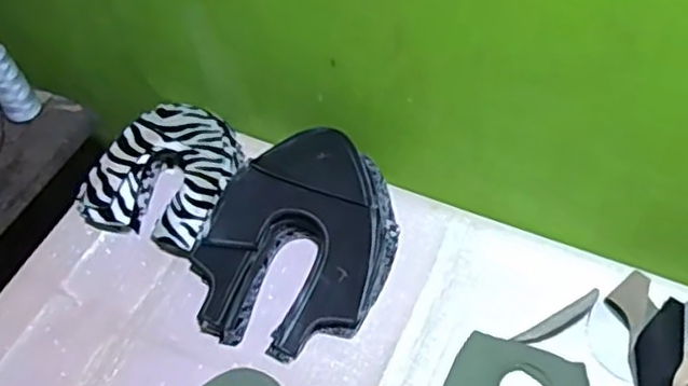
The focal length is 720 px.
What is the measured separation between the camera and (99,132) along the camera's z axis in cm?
101.3

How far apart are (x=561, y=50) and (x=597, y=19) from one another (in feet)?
0.163

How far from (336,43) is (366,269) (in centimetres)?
23.3

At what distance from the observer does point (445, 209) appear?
2.783ft

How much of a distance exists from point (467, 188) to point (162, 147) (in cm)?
35.8

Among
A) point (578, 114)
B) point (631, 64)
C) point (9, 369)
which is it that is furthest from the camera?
point (9, 369)

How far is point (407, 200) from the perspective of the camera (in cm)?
85.0

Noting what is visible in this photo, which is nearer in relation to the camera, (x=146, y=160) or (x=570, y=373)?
(x=570, y=373)

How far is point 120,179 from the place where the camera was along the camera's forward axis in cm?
82.7

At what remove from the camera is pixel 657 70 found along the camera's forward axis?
577 millimetres

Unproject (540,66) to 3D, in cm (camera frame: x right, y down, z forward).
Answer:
(17.7, -11.4, 64.9)

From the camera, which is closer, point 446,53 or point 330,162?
point 446,53

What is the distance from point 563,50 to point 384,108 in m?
0.212

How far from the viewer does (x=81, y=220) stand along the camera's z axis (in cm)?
85.0

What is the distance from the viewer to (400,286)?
79.7 centimetres

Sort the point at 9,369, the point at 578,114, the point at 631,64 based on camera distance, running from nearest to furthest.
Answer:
1. the point at 631,64
2. the point at 578,114
3. the point at 9,369

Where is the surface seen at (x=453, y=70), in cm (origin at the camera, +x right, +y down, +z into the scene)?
(10.6, -11.9, 69.8)

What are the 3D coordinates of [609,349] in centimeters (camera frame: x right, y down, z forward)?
(26.8, 15.8, 72.5)

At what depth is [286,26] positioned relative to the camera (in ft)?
2.491

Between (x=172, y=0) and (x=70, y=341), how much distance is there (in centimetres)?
39.7

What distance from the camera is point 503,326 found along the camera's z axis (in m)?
0.772

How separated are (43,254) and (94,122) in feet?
0.804

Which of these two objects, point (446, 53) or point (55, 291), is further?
point (55, 291)
